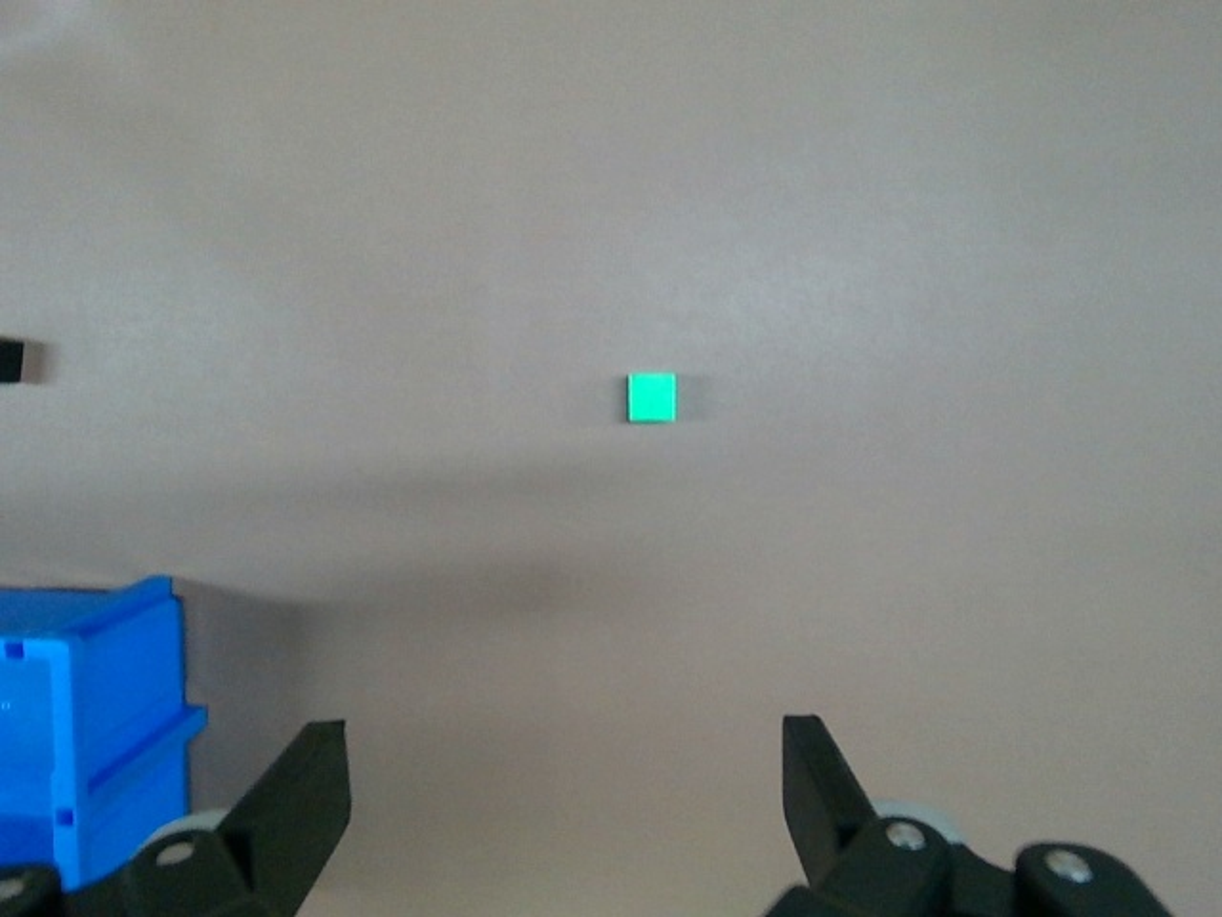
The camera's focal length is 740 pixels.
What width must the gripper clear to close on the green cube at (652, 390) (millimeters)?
36 mm
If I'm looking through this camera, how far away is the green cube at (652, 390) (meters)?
0.560 m
